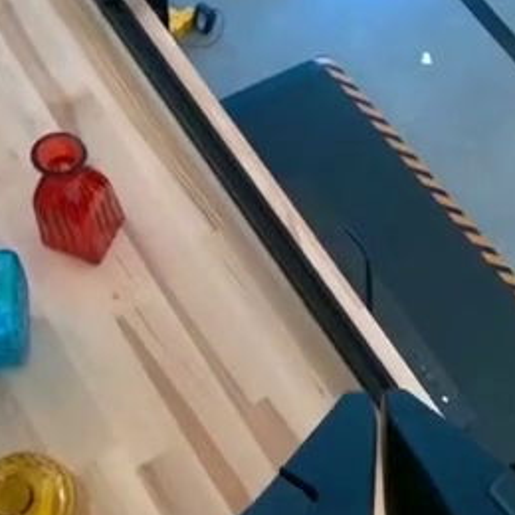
Looking at the red vase at (x=80, y=216), how wide is it?
1: 0.116 meters
2: 0.058 meters
Answer: 2: 0.058 meters
Please tell me the depth of the red vase at (x=80, y=216) as seen from the camera.
1: 3.085 meters
2: 0.887 meters
3: 1.655 meters
4: 0.476 meters
Answer: 4: 0.476 meters
